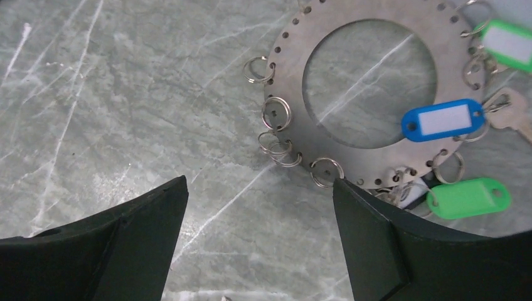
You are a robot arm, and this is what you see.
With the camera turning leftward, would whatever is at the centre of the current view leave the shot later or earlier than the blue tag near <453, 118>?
later
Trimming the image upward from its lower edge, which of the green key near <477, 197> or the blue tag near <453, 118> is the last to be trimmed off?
the blue tag
